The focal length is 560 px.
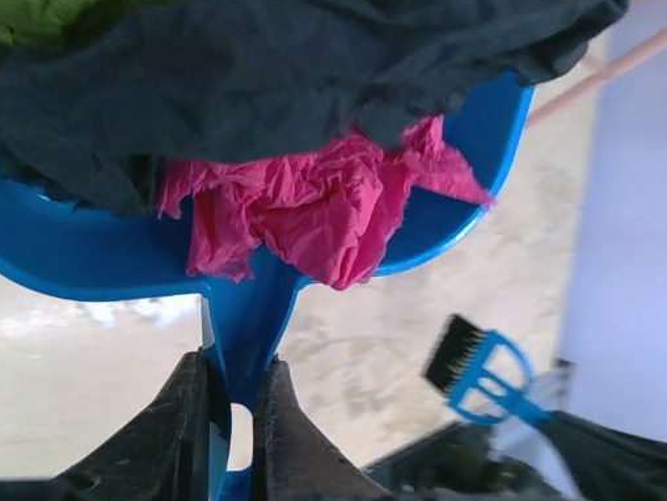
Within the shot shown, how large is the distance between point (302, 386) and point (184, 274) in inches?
18.75

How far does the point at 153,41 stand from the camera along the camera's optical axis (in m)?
0.08

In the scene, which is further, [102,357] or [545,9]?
[102,357]

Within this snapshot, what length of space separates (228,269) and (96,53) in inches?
2.03

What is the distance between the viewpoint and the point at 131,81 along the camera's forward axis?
7.9 cm

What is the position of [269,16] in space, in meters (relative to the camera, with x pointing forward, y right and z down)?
(0.078, -0.009, -0.032)

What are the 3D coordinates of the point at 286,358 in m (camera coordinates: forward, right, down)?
(0.551, -0.048, 0.107)

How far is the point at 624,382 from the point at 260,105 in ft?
3.07

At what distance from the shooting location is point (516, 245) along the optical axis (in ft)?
2.54

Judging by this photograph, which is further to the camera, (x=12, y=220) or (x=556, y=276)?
(x=556, y=276)

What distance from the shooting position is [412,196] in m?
0.14

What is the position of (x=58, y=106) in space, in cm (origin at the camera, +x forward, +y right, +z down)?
(7.9, -4.1, -2.1)

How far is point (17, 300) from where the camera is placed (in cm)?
36.9

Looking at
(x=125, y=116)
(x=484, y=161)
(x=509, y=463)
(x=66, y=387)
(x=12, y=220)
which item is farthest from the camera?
(x=509, y=463)

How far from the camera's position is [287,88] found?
0.271 feet

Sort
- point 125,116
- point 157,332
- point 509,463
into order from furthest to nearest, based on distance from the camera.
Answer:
point 509,463 → point 157,332 → point 125,116

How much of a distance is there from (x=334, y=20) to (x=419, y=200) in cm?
6.1

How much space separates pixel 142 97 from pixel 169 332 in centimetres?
40.1

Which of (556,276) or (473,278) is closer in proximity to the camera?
(473,278)

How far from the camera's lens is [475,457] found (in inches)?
29.61

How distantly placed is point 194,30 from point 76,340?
0.38m

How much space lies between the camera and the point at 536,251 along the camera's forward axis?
2.657 ft

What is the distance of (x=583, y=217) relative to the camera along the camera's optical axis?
0.87 meters
